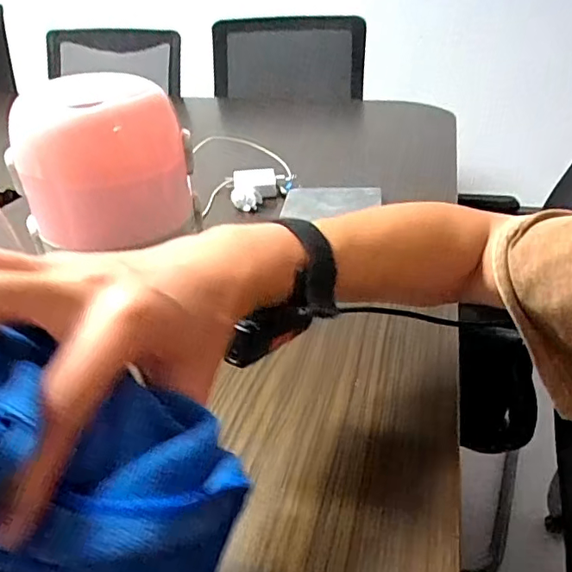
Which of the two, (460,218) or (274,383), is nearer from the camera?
(460,218)

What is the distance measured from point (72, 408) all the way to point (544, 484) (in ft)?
4.144

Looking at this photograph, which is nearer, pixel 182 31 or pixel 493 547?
pixel 493 547

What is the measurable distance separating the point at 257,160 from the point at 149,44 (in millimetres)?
934

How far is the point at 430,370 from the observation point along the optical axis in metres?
0.462

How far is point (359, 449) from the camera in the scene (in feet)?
1.327

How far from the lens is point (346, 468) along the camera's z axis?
1.271 feet

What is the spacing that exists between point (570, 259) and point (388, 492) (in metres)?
0.203

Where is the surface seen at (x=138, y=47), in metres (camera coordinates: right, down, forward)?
(-0.444, -0.719, 1.599)

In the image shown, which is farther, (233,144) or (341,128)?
(341,128)

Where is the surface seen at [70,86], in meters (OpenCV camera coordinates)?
(-0.212, -0.196, 0.522)

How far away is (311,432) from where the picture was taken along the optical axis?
407 millimetres

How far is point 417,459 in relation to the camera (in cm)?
40.2

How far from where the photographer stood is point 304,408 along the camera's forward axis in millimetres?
423

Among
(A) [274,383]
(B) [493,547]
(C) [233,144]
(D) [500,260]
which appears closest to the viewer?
(D) [500,260]

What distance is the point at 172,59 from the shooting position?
1.567m

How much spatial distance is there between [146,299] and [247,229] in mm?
104

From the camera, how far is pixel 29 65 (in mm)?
1686

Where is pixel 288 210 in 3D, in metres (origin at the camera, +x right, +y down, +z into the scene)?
(0.004, -0.109, 0.763)

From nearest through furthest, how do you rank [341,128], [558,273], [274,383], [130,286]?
[130,286]
[558,273]
[274,383]
[341,128]

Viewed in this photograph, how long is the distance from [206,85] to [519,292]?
1.793 m

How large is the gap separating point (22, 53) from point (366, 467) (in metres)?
1.783

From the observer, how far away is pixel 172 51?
5.150 ft
